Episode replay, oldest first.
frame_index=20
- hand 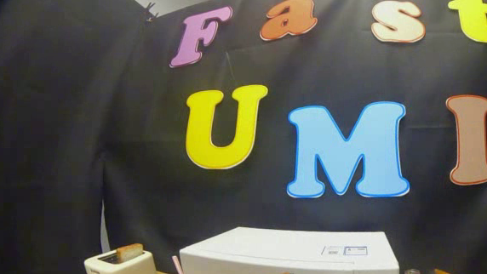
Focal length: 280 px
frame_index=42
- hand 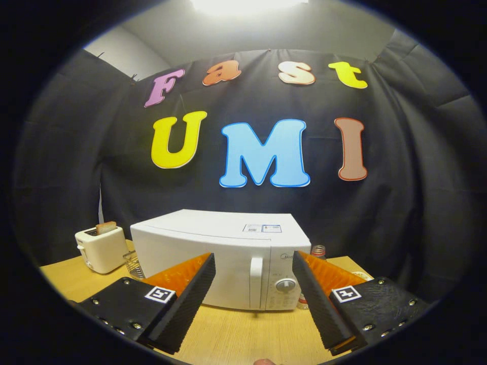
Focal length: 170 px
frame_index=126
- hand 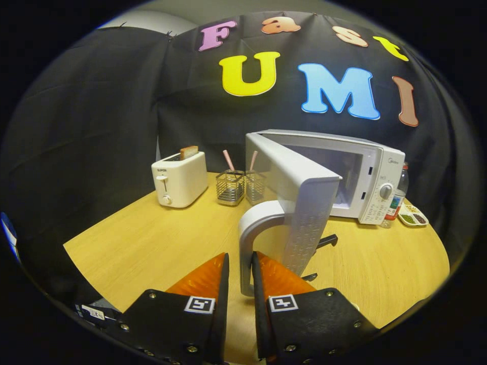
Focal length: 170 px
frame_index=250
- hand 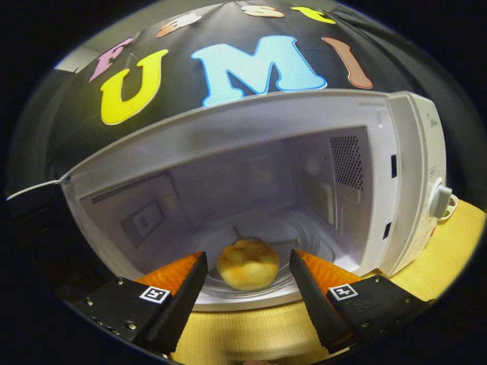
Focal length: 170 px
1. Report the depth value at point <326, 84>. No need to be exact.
35 cm
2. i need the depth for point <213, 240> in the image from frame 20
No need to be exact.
57 cm
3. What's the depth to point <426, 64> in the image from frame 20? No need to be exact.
69 cm
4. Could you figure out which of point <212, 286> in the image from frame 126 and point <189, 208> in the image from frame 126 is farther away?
point <189, 208> in the image from frame 126
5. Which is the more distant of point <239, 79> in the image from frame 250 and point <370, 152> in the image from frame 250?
point <239, 79> in the image from frame 250
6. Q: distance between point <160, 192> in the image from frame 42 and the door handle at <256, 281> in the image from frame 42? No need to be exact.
65 cm
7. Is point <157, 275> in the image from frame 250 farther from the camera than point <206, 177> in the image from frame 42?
no
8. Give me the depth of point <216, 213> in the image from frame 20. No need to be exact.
89 cm
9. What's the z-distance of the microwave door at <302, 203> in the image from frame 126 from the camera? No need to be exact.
10 cm
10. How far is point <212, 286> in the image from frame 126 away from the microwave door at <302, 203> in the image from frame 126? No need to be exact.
9 cm
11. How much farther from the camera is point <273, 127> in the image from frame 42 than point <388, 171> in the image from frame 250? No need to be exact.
53 cm
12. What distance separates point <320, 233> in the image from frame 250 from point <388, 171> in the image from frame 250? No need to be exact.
15 cm
